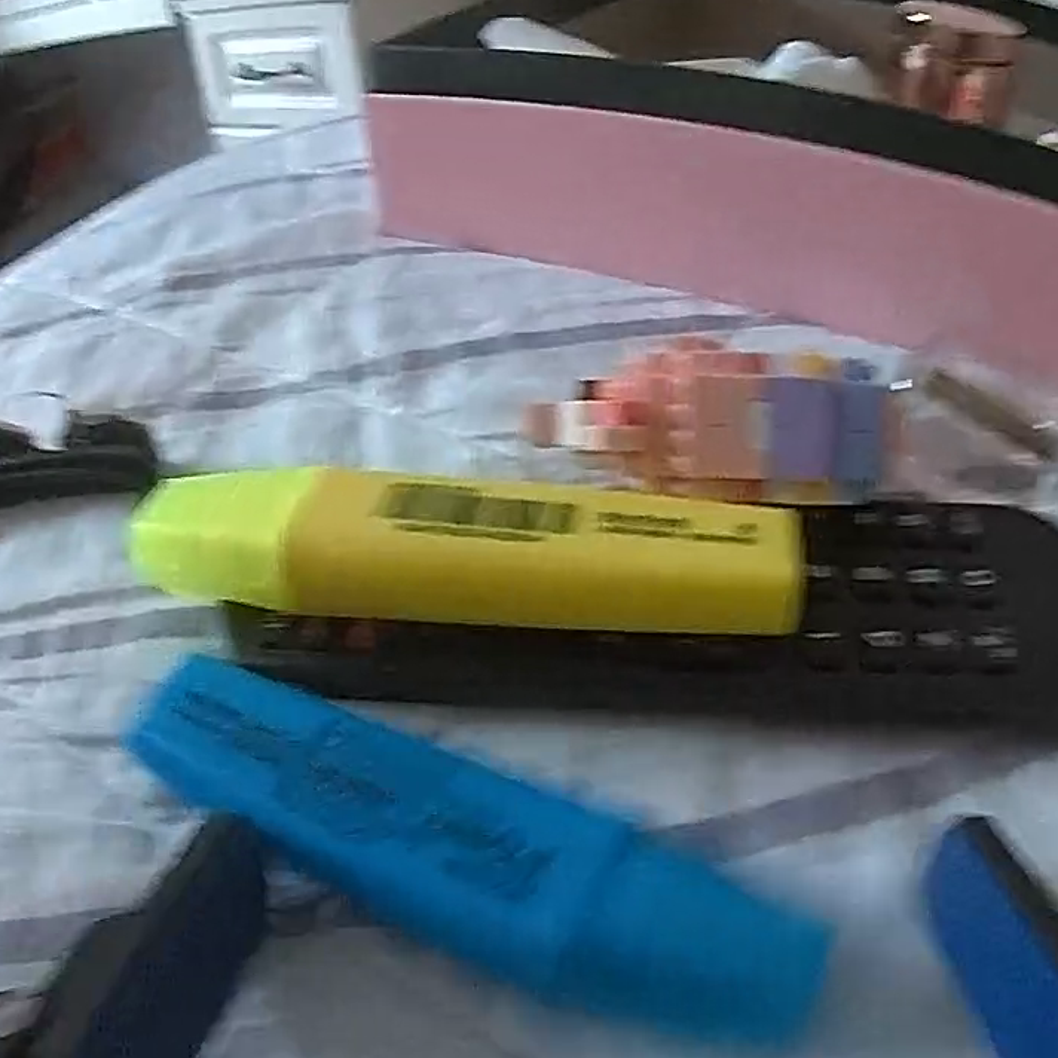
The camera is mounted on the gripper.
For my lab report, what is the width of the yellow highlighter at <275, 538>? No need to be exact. Maybe 21 millimetres.
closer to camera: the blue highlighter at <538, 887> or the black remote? The blue highlighter.
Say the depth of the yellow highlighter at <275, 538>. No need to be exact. 127 millimetres from the camera.
